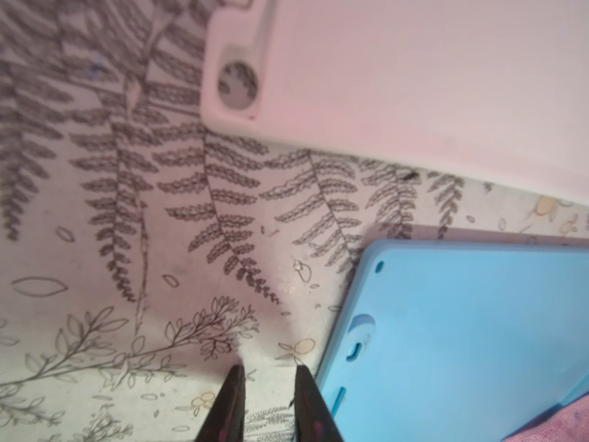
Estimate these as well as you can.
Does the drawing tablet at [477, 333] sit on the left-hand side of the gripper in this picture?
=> No
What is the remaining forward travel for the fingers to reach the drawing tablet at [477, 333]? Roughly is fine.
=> Roughly 3 centimeters
